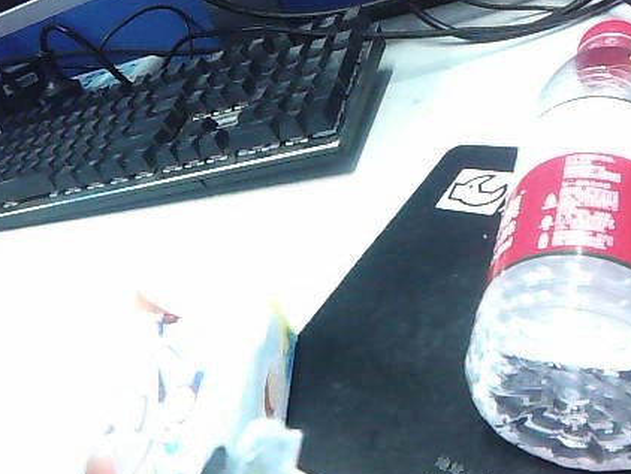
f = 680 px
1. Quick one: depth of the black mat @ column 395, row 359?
around 28.9 centimeters
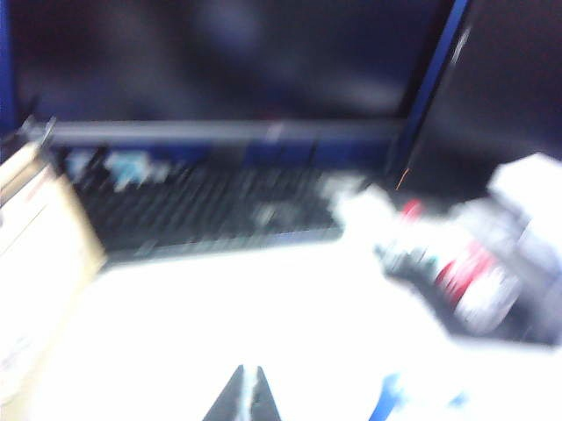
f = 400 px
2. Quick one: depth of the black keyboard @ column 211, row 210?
around 55.0 centimeters
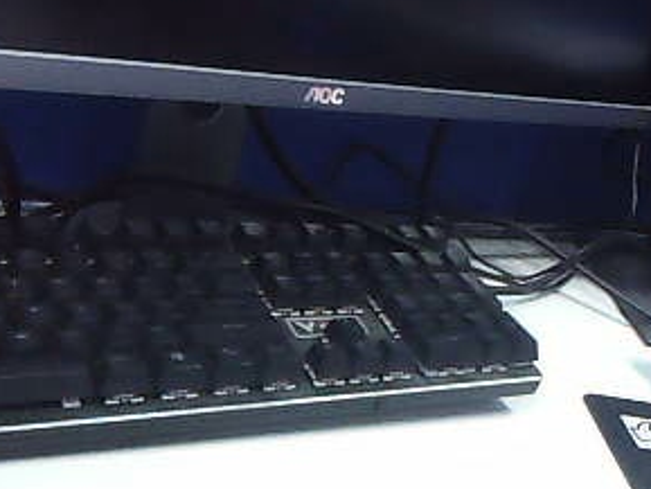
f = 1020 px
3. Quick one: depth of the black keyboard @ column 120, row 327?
around 47.0 centimeters
